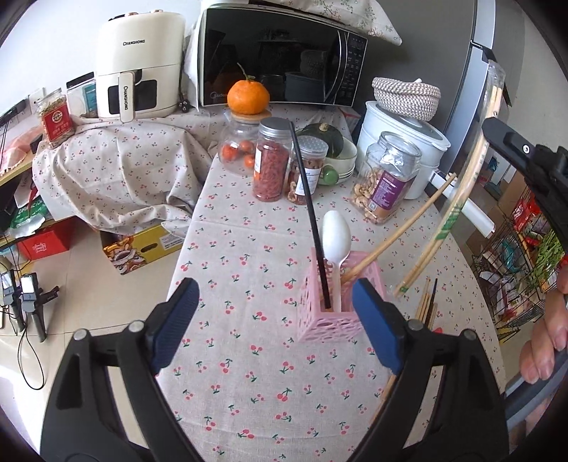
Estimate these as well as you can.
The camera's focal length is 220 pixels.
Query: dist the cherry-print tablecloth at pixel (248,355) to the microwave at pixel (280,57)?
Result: approx. 58 centimeters
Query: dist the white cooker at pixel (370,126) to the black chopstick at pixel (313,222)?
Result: approx. 36 centimeters
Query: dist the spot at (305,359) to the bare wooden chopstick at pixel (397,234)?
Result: approx. 18 centimeters
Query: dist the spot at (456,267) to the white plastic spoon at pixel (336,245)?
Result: approx. 37 centimeters
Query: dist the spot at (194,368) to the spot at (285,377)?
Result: approx. 10 centimeters
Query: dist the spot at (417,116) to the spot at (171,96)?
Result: approx. 59 centimeters
